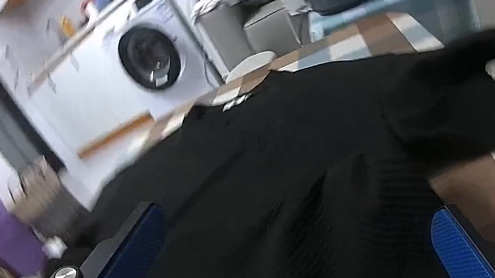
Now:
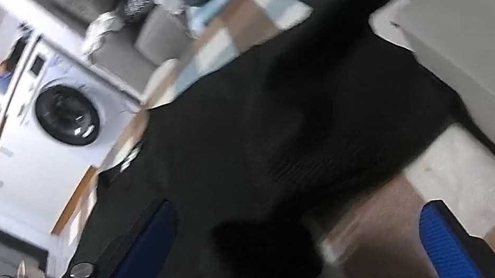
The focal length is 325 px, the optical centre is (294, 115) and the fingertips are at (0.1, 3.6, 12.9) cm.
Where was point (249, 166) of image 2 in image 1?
[367, 127]
